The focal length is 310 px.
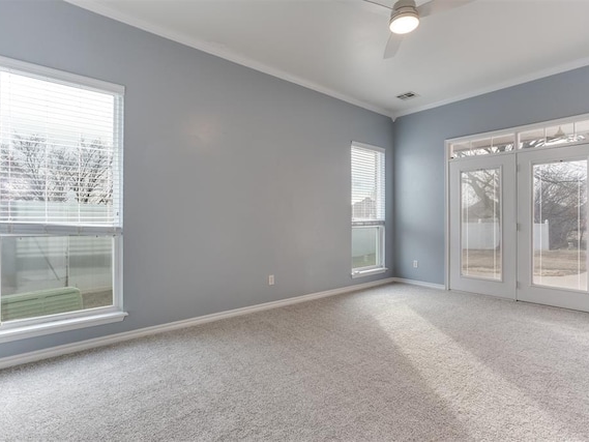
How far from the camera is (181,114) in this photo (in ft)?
10.8

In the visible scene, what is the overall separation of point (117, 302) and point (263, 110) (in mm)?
2667

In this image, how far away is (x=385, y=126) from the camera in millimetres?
5506

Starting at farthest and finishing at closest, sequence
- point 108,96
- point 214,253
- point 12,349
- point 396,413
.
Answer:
point 214,253, point 108,96, point 12,349, point 396,413

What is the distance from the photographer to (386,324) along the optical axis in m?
3.35

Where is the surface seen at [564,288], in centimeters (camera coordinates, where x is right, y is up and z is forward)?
(340, -84, 384)

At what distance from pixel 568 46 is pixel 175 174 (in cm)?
446

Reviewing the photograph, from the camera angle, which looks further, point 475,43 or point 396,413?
point 475,43

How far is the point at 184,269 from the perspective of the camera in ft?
10.9

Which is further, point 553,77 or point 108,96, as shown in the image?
point 553,77

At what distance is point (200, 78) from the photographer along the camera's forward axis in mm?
3409

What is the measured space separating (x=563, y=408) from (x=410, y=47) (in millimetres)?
3414

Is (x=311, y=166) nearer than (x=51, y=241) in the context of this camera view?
No

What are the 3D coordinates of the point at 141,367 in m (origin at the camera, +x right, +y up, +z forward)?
(-1.17, -1.12, 2.43)

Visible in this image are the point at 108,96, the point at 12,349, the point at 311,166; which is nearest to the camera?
the point at 12,349

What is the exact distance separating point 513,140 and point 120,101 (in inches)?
191

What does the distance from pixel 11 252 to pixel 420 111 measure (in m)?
5.58

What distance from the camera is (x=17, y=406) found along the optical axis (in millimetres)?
1956

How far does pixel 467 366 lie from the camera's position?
2384mm

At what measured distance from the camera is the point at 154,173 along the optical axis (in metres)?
3.12

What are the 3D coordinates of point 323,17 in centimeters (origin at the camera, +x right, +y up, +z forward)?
(27, 189, 290)

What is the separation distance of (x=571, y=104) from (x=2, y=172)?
5922 millimetres

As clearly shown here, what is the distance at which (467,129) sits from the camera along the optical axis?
4.71 m
